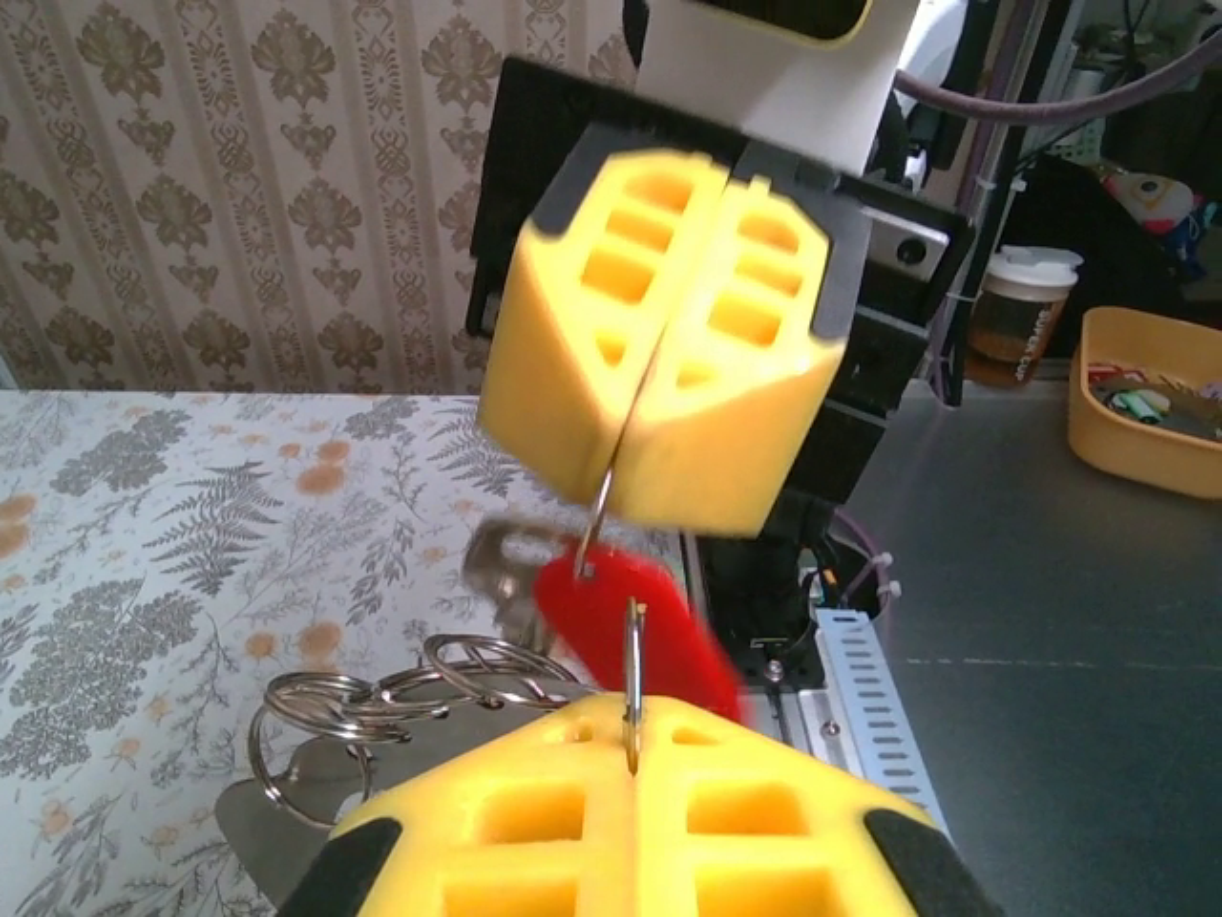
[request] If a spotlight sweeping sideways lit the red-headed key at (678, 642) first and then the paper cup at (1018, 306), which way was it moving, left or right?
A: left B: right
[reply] B
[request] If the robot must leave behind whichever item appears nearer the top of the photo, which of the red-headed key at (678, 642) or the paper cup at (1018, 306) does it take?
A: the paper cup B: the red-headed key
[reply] B
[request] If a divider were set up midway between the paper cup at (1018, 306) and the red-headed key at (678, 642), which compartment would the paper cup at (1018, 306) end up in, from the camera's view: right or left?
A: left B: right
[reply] B
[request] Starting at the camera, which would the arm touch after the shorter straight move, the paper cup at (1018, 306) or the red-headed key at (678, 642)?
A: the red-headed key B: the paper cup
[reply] A
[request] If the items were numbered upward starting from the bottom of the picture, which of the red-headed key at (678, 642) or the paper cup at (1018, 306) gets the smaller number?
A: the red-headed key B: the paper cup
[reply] A
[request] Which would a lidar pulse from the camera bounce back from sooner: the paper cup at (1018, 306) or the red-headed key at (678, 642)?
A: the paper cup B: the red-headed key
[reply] B
